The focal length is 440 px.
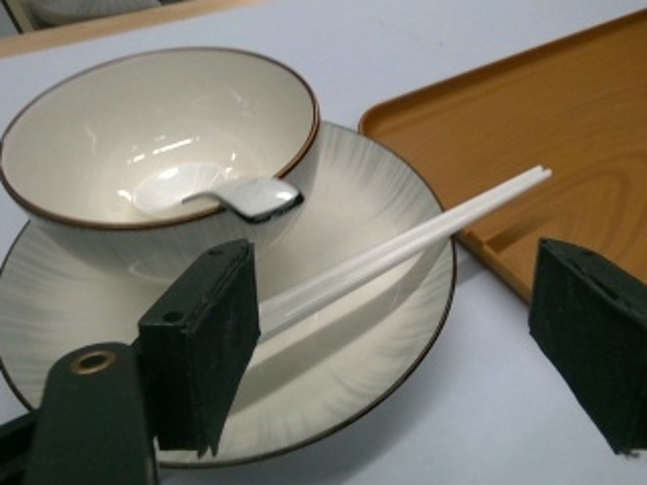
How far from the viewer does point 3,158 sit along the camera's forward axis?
15.4 centimetres

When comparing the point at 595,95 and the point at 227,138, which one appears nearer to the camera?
the point at 227,138

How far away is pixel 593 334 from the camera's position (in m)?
0.075

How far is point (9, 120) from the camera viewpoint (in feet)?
0.967

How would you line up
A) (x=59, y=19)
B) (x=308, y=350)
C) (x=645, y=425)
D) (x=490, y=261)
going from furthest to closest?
(x=59, y=19), (x=490, y=261), (x=308, y=350), (x=645, y=425)

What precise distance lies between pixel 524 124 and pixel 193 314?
0.900 feet

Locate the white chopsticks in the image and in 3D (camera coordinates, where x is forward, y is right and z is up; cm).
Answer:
(397,247), at (17.2, 2.9, -0.2)

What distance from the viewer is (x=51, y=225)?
137 mm

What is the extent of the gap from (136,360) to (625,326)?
0.251 feet

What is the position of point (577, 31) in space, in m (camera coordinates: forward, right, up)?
(0.376, 0.227, 0.189)

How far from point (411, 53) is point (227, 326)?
0.330 metres

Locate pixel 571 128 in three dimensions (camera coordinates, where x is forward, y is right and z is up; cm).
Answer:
(27.6, 16.2, 7.5)

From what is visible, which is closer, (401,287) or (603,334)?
(603,334)

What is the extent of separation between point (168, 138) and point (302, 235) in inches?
3.04

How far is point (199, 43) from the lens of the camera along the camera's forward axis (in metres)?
0.364

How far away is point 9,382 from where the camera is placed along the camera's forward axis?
0.143 metres

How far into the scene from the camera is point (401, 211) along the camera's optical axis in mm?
211

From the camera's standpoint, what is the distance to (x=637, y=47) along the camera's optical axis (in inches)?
13.88
